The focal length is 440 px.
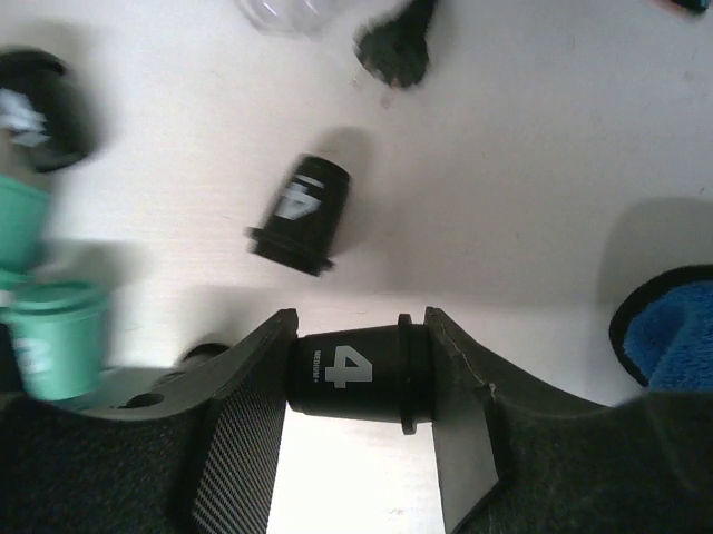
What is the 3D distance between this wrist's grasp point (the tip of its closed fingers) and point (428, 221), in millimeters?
67

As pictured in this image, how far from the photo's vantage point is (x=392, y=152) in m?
0.190

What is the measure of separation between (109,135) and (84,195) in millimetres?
29

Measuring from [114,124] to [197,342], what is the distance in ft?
0.341

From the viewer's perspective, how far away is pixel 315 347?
0.133 metres

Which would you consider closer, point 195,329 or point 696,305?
point 696,305

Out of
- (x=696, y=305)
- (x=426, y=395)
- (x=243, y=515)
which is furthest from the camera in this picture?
(x=696, y=305)

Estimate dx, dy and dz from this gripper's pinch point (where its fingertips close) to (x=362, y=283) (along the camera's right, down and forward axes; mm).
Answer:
(7, -12, 44)

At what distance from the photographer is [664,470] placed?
3.6 centimetres

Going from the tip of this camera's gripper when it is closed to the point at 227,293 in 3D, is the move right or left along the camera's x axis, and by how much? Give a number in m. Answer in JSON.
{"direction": "left", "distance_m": 0.053}

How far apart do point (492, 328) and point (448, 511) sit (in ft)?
0.325

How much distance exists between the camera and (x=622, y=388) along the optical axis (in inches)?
7.59

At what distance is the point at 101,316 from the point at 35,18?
135 millimetres

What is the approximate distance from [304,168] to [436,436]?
107 mm

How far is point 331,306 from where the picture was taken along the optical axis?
194mm

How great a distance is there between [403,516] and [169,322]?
0.138 metres

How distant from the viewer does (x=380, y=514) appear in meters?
0.198

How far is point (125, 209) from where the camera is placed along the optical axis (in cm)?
19.4

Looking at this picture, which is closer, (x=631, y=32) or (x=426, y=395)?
(x=426, y=395)

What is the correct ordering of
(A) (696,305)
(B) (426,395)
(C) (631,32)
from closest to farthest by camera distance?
(B) (426,395), (A) (696,305), (C) (631,32)

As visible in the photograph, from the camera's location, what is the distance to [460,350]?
0.103 metres

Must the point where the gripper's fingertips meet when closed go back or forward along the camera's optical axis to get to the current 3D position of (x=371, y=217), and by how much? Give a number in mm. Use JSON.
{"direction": "forward", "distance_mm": 43}

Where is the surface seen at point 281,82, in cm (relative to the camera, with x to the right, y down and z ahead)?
(-3.4, -8.1, 19.0)

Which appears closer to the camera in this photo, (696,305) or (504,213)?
(696,305)

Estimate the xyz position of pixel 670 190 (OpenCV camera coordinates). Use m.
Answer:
(0.135, -0.034, 0.188)

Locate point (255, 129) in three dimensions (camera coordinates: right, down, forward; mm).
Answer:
(-46, -61, 191)

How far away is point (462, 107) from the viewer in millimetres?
188
